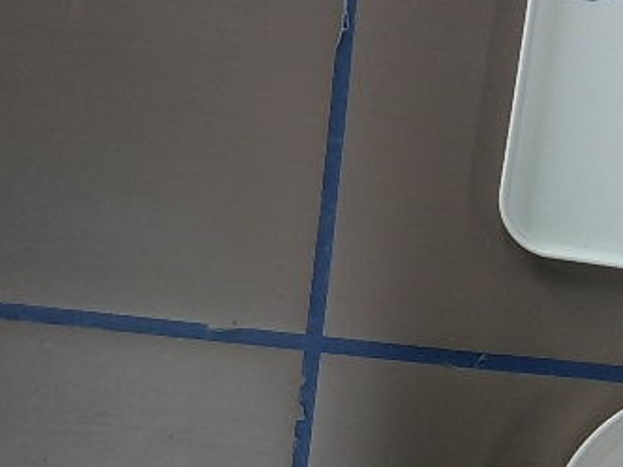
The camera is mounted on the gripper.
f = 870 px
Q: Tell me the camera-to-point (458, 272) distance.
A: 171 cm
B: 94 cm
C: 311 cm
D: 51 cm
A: D
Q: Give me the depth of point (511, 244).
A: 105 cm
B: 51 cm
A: B
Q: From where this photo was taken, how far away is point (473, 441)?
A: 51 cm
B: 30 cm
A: A
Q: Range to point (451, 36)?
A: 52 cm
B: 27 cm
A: A
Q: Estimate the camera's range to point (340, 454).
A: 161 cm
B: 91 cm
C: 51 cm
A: C
